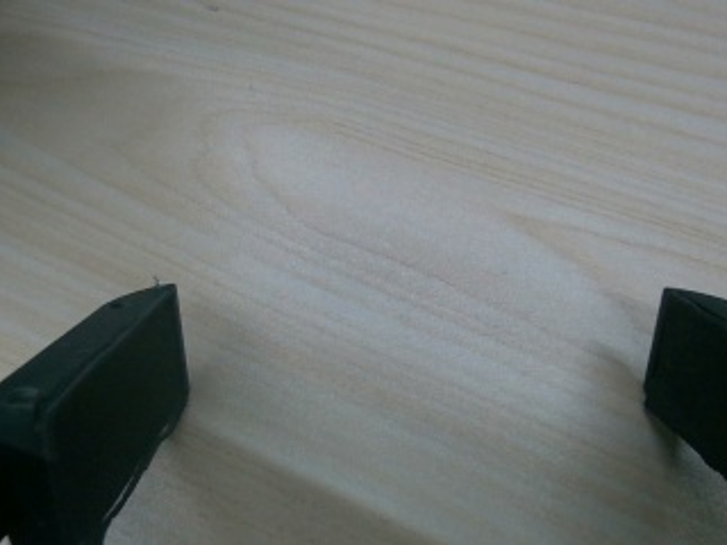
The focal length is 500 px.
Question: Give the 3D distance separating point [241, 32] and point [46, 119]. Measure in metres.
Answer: 0.060 m

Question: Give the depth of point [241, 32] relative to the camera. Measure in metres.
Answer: 0.150 m

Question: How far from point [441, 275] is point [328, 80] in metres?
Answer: 0.068 m

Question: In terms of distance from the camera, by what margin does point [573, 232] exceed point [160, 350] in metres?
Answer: 0.040 m

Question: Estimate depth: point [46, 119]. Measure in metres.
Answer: 0.135 m

